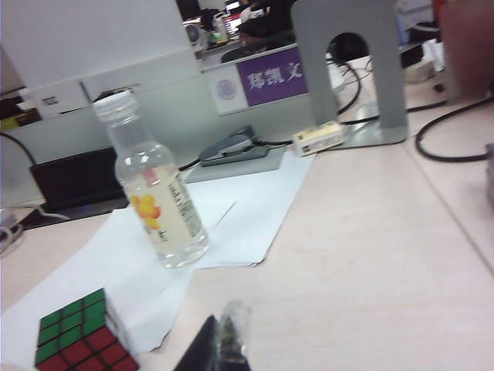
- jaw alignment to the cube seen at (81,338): left 0.125 m and down 0.162 m
